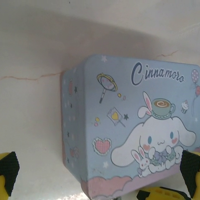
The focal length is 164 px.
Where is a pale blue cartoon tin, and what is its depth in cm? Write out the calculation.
Location: (128, 125)
Edge pixels: (131, 57), (134, 189)
Span in pixels = √((134 − 131)² + (189 − 57)²) = 132 px
Actual span ≈ 12.7 cm
Distance = focal length × actual span ÷ span in pixels = 164 × 12.7 ÷ 132 = 15.8 cm
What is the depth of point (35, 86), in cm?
18.6
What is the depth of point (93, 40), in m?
0.222
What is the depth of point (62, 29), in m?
0.202
